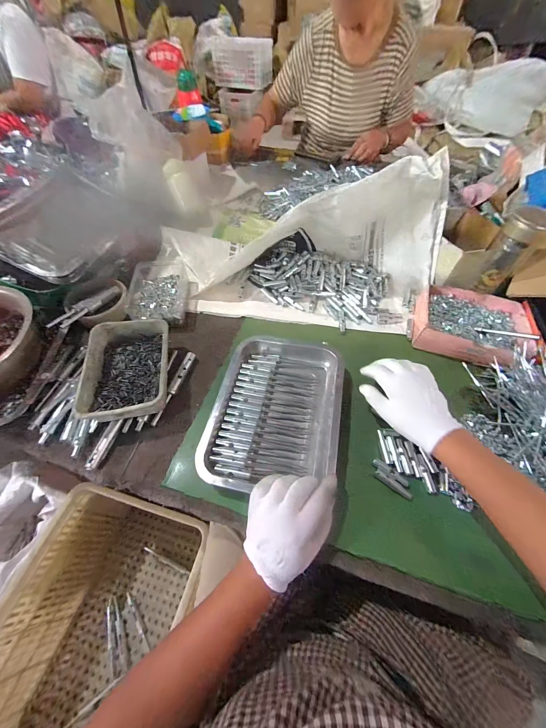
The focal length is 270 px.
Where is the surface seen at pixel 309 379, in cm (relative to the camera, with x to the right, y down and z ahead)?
(6.3, 2.8, 47.0)

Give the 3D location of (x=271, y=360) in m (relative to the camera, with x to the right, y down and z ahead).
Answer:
(-0.003, -0.007, 0.494)

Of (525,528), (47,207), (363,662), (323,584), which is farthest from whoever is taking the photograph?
(47,207)

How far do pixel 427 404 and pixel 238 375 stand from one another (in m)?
0.28

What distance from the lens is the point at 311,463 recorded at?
39.3 cm

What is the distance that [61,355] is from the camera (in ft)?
1.62

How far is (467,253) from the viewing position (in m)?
0.53

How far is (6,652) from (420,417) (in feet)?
3.12

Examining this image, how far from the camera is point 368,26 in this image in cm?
90.5

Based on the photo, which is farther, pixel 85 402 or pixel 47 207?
pixel 47 207

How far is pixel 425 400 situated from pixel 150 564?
0.91 metres

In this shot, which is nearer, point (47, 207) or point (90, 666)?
point (47, 207)

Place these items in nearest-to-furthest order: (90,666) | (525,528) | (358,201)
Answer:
(525,528) → (358,201) → (90,666)

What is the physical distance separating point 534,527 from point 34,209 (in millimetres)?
930

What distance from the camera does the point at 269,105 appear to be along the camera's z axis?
1040mm

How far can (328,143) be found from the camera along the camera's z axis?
1.12m

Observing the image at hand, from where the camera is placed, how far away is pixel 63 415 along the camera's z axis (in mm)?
433

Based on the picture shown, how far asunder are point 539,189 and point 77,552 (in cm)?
137.4

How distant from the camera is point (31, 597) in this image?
60.0cm

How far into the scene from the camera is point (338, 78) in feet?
3.29

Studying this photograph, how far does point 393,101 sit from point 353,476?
4.496 ft

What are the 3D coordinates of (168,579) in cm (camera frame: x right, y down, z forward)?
(-30.7, 63.2, 79.0)

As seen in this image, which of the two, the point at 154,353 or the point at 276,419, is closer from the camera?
the point at 276,419
